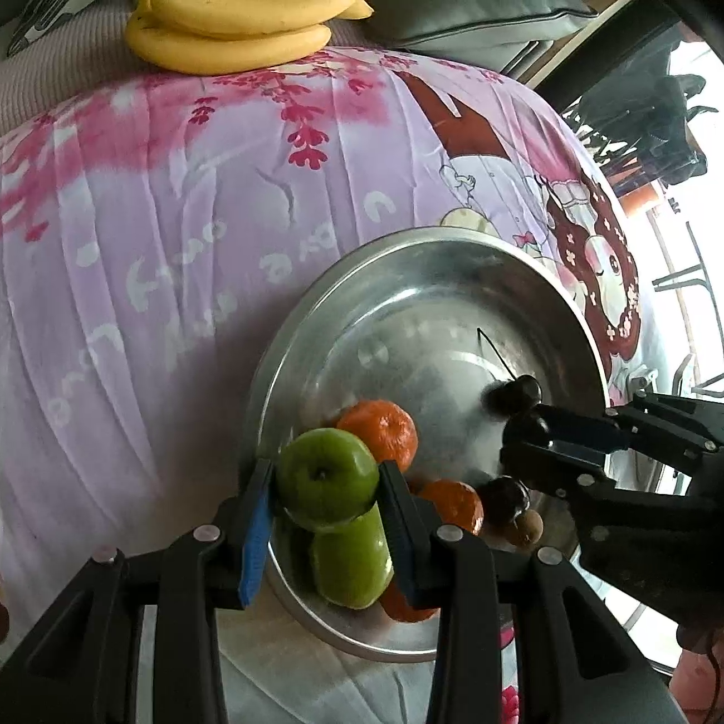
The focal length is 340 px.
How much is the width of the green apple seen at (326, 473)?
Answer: I'd say 3.5 cm.
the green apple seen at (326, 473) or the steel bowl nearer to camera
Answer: Going with the green apple.
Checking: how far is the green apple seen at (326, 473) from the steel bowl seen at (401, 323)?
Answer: The distance is about 10.6 cm.
